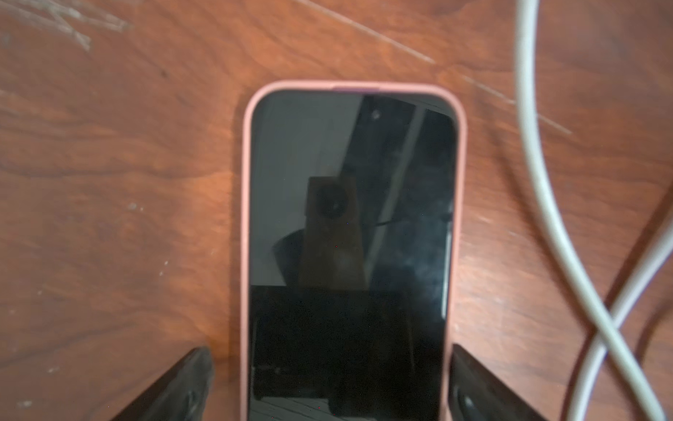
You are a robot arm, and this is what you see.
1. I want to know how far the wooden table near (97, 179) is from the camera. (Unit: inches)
3.6 inches.
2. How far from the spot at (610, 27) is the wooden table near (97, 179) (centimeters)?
That's roughly 19.9 centimeters.
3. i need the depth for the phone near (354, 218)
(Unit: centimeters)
Close to 9.2 centimeters.
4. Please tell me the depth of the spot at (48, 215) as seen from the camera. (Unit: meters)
It's about 0.092 meters away.
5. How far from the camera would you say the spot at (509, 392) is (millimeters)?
I'd say 69 millimeters.
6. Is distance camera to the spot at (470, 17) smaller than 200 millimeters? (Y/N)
Y
